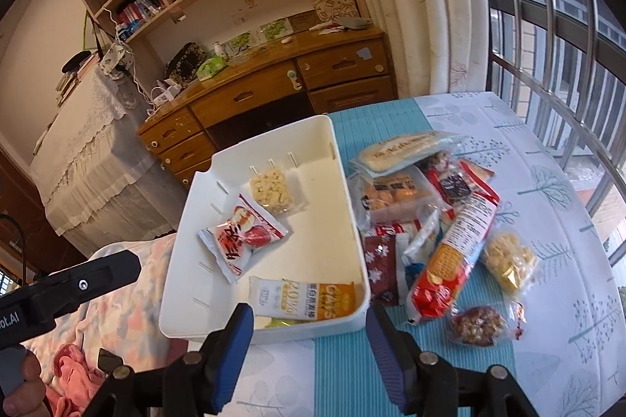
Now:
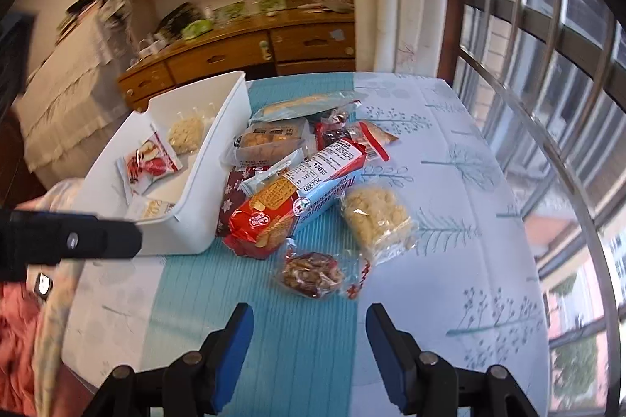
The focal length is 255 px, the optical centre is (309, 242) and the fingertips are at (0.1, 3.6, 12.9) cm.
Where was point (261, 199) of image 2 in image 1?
[436, 272]
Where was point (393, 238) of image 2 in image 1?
[529, 278]
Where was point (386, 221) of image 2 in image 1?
[524, 266]
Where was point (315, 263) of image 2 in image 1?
[485, 317]
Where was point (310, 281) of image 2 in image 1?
[486, 335]
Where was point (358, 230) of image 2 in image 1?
[505, 278]
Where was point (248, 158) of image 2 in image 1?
[379, 219]
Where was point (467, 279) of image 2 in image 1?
[573, 294]
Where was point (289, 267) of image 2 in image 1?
[466, 326]
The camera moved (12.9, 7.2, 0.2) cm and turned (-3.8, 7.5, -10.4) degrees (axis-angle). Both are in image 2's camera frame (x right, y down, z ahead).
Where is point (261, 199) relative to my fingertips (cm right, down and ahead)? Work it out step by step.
In image 1: (436, 272)
Lens distortion: too large to triangulate
Depth ≈ 23.1 cm
Right of the camera = (x - centre x) × depth / focal length = (261 - 309) × 23.1 / 255 = -4.3 cm
Down from the camera = (y - centre y) × depth / focal length = (199 - 242) × 23.1 / 255 = -3.9 cm
Offset = (right, down, depth) - fingertips = (-4.3, -3.9, 23.1) - (0.1, 3.6, 12.9) = (-4.4, -7.5, 10.2) cm
Is that point where the fingertips would close? no
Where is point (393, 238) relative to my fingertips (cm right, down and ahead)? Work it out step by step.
In image 1: (529, 278)
Lens distortion: too large to triangulate
Depth ≈ 23.4 cm
Right of the camera ≈ 8.0 cm
Down from the camera ≈ -0.3 cm
Offset = (right, down, depth) - fingertips = (8.0, -0.3, 23.4) - (0.1, 3.6, 12.9) = (7.9, -3.9, 10.5) cm
Is that point where the fingertips would close? no
